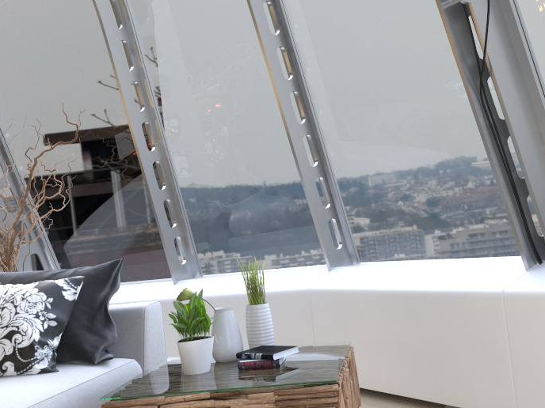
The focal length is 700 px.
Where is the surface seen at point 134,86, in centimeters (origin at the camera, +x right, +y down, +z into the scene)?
(-102, -87, 517)

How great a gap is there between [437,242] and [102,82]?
2.76 metres

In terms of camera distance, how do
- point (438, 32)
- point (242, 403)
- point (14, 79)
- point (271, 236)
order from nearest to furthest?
point (242, 403), point (438, 32), point (271, 236), point (14, 79)

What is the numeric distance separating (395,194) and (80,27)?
2.66 metres

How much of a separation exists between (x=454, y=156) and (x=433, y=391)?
1250mm

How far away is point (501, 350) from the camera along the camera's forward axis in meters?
3.20

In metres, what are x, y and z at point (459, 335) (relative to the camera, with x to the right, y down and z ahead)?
(0.91, 0.64, 3.41)

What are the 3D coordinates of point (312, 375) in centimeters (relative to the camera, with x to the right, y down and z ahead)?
(16, 68, 280)

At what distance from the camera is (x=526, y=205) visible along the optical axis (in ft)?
10.8

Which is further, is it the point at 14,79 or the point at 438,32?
the point at 14,79

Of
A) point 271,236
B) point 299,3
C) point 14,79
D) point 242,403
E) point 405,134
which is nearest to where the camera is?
point 242,403

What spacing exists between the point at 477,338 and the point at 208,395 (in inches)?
52.9

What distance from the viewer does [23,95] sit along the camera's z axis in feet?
18.3

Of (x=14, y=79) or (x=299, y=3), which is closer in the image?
(x=299, y=3)

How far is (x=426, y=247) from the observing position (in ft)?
14.0

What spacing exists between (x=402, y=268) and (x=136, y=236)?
236 cm

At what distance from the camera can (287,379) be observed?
2.80m

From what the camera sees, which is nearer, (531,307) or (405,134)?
(531,307)

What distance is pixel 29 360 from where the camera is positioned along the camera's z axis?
3.42 m

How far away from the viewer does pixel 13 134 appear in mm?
5754

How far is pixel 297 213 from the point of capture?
497cm

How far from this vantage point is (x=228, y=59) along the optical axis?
4.81 m

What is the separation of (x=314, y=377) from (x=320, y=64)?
90.3 inches
